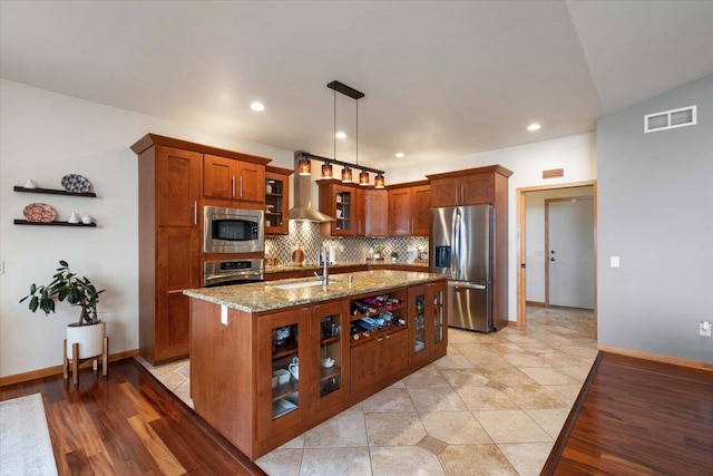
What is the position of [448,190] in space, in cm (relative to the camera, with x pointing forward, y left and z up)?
(513, -143, 74)

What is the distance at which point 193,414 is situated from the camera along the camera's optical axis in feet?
8.11

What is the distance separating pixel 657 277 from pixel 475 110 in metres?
2.66

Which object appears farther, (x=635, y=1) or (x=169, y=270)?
(x=169, y=270)

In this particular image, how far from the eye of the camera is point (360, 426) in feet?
7.59

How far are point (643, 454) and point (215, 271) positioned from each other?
3.93 metres

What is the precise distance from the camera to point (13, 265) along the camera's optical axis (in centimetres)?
304

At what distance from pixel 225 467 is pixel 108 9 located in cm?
288

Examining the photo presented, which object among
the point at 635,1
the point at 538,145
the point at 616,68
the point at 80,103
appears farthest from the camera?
the point at 538,145

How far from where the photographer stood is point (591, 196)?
6152mm

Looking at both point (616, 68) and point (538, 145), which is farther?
point (538, 145)

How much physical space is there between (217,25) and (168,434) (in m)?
2.79

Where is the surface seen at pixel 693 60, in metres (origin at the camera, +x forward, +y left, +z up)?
(2.87, -2.93, 1.54)

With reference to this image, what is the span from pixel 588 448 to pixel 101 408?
349cm

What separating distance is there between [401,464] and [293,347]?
933mm

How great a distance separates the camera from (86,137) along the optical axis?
344 cm

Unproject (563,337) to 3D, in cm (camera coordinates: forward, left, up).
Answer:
(452, -283, -136)

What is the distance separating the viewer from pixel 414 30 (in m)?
2.29

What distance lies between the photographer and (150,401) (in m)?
2.68

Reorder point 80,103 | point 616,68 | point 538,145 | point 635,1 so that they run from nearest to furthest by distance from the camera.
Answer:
point 635,1 < point 616,68 < point 80,103 < point 538,145

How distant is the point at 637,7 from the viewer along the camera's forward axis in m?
2.14

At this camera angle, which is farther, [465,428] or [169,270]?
[169,270]

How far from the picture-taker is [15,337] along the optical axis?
3.06m
